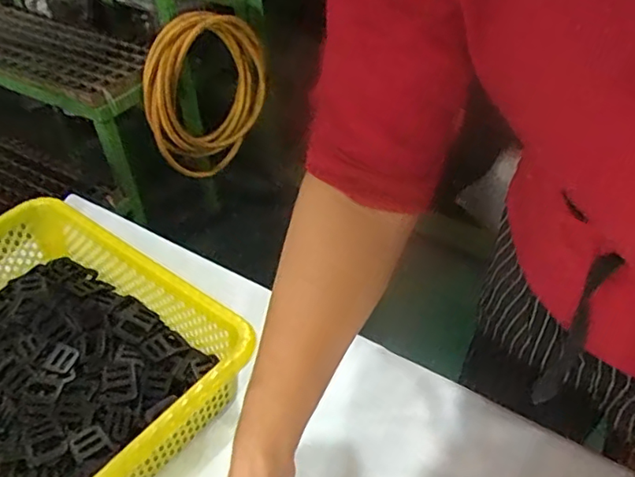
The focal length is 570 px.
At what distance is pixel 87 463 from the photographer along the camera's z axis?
49.7 centimetres

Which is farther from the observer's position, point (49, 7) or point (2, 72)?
point (49, 7)

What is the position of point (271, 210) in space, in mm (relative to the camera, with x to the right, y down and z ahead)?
(-153, -91, 1900)

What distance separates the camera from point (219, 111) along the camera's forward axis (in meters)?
2.478

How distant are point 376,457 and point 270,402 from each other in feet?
0.647

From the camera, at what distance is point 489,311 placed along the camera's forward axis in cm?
60.2

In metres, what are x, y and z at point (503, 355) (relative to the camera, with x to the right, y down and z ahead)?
(0.204, 0.129, 0.620)

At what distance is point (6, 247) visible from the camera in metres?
0.661

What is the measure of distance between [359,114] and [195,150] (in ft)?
4.154

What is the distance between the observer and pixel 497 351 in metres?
0.625

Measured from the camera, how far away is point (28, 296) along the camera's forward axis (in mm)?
629

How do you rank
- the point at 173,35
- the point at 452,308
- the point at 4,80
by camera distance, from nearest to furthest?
the point at 452,308 → the point at 173,35 → the point at 4,80

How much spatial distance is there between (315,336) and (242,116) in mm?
1308

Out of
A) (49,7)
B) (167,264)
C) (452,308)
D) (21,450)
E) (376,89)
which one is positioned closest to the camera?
(376,89)

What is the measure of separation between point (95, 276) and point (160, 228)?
1.086 m

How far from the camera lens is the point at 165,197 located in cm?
172.0

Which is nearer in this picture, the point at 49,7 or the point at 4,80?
the point at 4,80

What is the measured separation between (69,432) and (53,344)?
0.102 metres

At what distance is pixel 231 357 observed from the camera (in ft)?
1.620

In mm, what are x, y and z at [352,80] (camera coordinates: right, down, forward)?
(19, -85, 309)

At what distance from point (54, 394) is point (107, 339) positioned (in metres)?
0.070

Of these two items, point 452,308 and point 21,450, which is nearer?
point 21,450

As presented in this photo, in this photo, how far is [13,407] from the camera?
52.8 centimetres
